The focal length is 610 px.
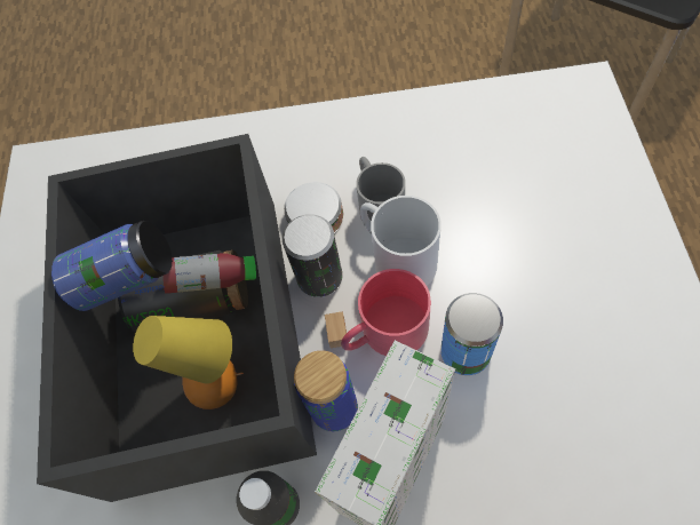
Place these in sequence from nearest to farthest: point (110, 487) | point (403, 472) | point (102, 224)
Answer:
point (403, 472) → point (110, 487) → point (102, 224)

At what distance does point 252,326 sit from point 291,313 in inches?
2.44

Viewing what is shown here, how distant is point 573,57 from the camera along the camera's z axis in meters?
1.928

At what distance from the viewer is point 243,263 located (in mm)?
765

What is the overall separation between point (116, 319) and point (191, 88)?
1321mm

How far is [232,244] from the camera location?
2.985ft

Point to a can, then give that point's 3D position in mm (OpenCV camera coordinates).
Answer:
[470, 333], at (136, 80, 691)

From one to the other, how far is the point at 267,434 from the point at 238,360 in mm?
220

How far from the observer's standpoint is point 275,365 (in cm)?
64.4

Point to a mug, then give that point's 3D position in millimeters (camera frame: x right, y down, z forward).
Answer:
[391,312], at (57, 69, 838)

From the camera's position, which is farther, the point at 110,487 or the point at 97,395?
the point at 97,395

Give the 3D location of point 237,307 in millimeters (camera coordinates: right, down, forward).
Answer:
(-150, 59, 814)

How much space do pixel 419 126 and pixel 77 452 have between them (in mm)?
667

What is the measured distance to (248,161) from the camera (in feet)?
2.518

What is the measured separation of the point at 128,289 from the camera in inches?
27.74

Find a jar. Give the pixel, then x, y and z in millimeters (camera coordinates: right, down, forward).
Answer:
(326,390), at (-25, 135, 649)

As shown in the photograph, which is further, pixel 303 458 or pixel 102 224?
pixel 102 224

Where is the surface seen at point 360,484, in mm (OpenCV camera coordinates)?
(9, 196, 542)

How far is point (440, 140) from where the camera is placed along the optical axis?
96.8 centimetres

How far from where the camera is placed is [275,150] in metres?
0.986
